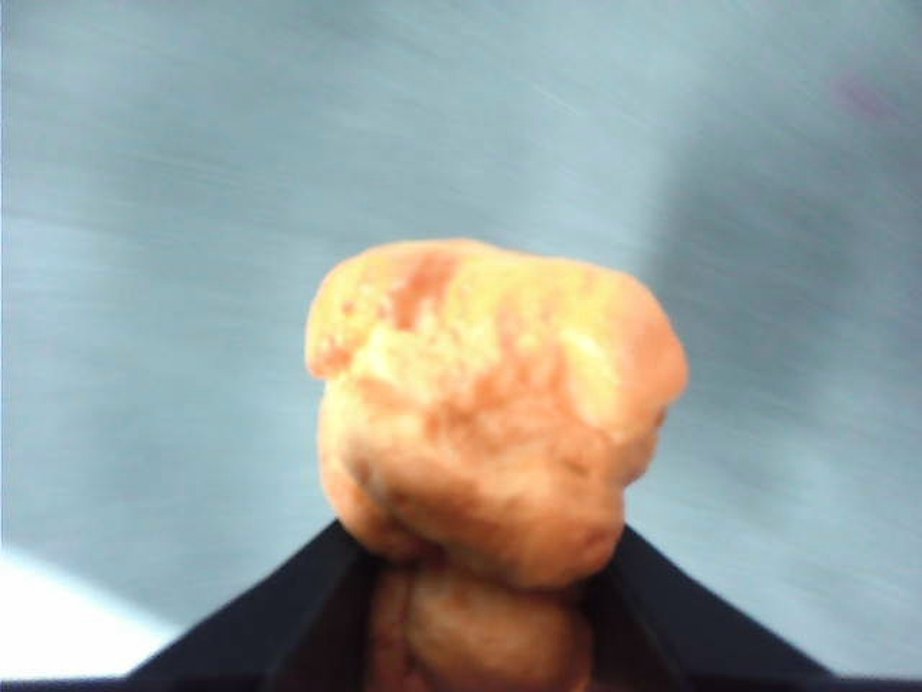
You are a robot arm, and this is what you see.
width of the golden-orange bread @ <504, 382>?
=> Roughly 5 centimeters.
